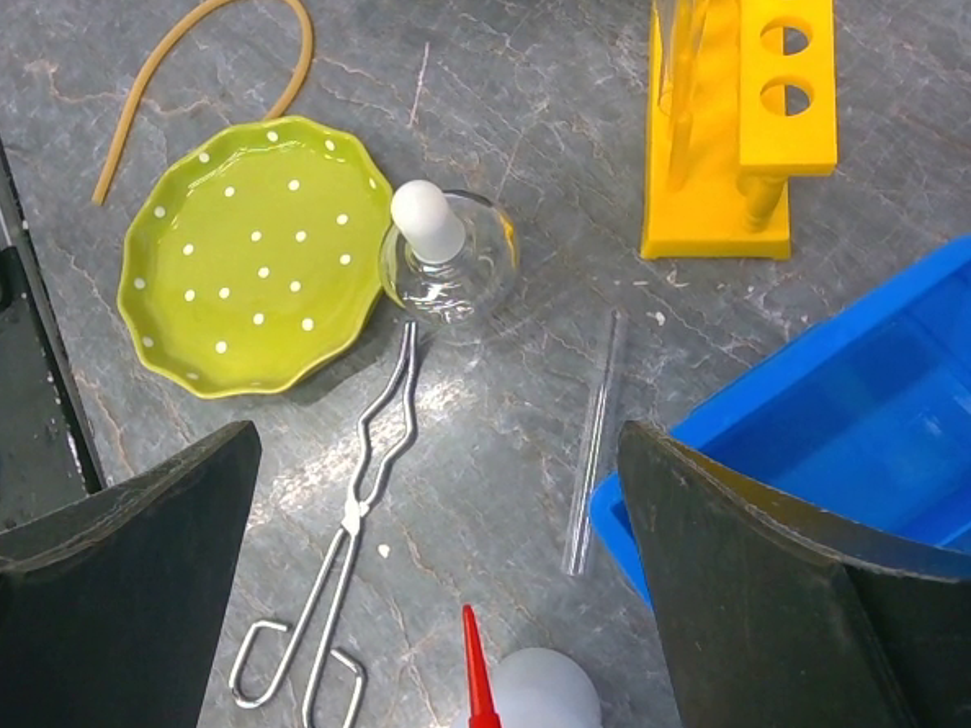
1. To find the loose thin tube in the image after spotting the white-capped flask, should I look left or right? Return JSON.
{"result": "right"}
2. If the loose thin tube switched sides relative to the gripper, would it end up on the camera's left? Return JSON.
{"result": "yes"}
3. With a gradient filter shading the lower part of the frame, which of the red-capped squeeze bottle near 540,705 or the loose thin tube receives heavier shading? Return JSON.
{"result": "the red-capped squeeze bottle"}
